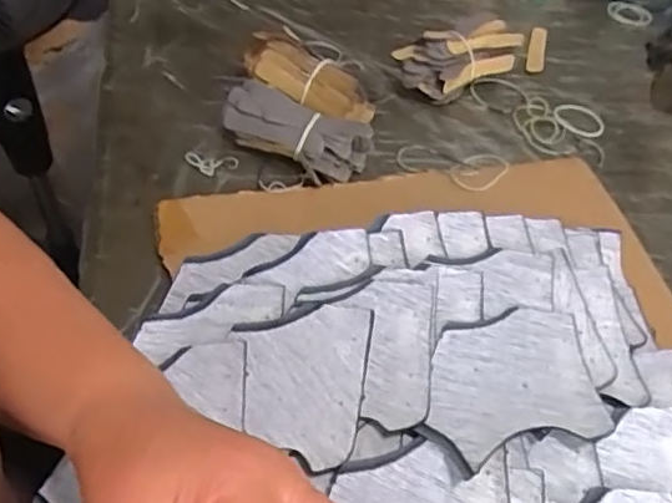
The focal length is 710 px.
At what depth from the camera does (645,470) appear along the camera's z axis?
0.38m

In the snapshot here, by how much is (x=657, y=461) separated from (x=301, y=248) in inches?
9.51

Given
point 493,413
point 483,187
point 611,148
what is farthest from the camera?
point 611,148

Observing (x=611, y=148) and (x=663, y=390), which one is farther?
(x=611, y=148)

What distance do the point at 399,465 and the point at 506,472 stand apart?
5.5 centimetres

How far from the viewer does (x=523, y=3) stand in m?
0.81

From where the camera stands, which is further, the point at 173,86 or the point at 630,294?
the point at 173,86

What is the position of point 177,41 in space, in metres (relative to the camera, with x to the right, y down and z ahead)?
(-0.151, -0.200, 0.671)

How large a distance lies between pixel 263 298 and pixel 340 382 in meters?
0.08

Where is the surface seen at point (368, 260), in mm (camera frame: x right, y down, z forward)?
(21, 6, 467)

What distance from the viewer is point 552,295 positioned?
0.47m

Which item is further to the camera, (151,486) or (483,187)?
(483,187)

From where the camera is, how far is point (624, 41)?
2.599 ft

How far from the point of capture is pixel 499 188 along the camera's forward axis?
0.57 m

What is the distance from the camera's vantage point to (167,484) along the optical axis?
0.25 m

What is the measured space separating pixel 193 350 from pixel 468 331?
168 mm

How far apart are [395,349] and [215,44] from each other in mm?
395

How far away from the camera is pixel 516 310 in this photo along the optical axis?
454 mm

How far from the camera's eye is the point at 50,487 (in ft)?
1.25

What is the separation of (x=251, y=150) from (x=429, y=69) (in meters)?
0.18

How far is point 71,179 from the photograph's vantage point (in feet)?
3.07

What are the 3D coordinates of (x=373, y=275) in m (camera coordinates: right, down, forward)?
(0.024, 0.016, 0.452)

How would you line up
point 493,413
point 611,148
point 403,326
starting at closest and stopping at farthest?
point 493,413 → point 403,326 → point 611,148
